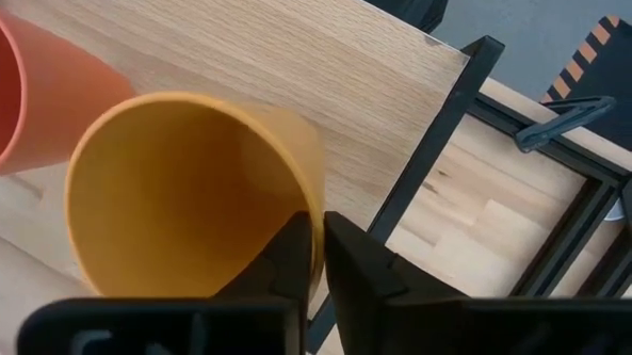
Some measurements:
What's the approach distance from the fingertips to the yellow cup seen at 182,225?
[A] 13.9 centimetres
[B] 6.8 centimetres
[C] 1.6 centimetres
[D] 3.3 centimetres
[D]
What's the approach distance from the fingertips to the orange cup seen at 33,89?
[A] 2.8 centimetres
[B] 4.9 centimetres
[B]
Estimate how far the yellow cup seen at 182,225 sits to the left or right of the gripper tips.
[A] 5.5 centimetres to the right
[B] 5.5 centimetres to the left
[B]
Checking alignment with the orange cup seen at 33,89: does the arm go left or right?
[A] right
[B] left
[B]
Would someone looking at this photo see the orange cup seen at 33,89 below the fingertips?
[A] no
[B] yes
[A]
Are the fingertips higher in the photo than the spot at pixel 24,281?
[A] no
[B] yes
[B]
